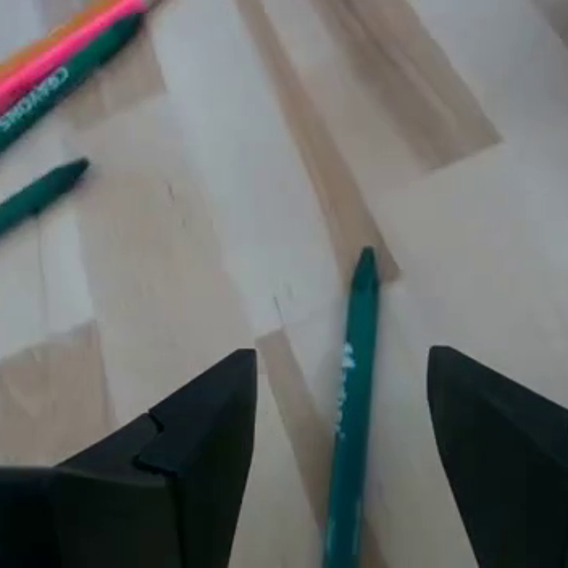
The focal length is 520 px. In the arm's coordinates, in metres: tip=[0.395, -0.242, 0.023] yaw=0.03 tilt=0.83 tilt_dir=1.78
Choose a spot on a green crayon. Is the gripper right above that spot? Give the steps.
Green crayon: at (350, 410)
Going straight down, the gripper lands at: (354, 396)
Offset right in the picture ≈ -0.001 m
Offset up in the picture ≈ -0.004 m
Picture right, in the arm's axes = (cos(yaw), sin(yaw)) = (cos(0.03), sin(0.03)) = (1.000, 0.030)
Picture up, in the arm's axes = (-sin(yaw), cos(yaw)) = (-0.030, 1.000)
Move = offset right * picture right + offset up * picture up = -0.001 * (1.000, 0.030) + (-0.004) * (-0.030, 1.000) = (-0.001, -0.004) m
New position = tip + move = (0.395, -0.242) + (-0.001, -0.004) = (0.394, -0.246) m
Distance to move = sqrt((-0.001)^2 + (-0.004)^2) = 0.004 m
Lined up (within 0.02 m)? 0.004 < 0.02, so yes
